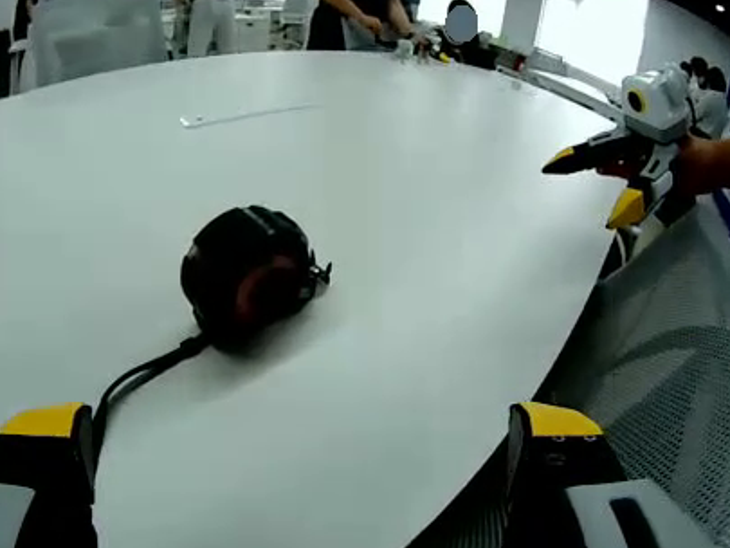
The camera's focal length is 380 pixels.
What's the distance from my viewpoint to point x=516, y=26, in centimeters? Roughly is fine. 438 centimeters
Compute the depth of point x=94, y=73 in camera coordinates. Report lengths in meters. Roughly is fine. 0.78 meters
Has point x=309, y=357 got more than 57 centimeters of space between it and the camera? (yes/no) no
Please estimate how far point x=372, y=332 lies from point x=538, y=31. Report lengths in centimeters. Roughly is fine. 580 centimeters
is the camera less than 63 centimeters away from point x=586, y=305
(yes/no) yes
